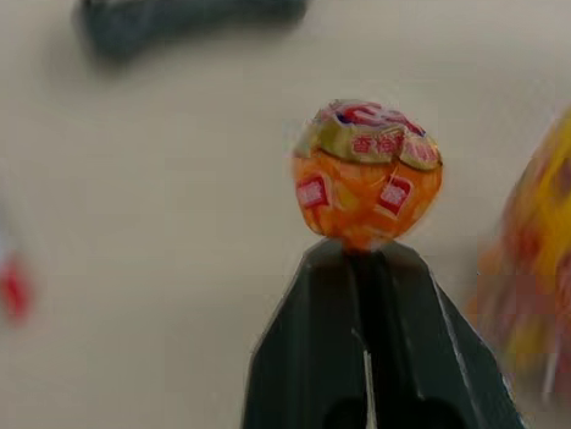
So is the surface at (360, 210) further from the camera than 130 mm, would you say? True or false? False.
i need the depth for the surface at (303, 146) Its depth is about 9 cm.
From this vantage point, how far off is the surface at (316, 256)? The surface at (316, 256) sits about 8 cm away.
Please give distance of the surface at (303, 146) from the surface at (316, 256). Roughly 2 cm.
